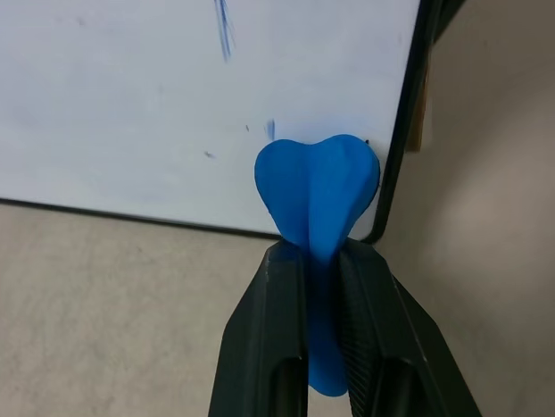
Camera distance of the eraser at (317, 183)? (Unit: metres) Answer: 0.092
Camera-to-blue strokes at (223, 28) range? (Unit: metres) Answer: 0.092
What is the Euclidean distance between the eraser at (317, 183) and the blue strokes at (223, 28)? (Unit: metres) Answer: 0.048
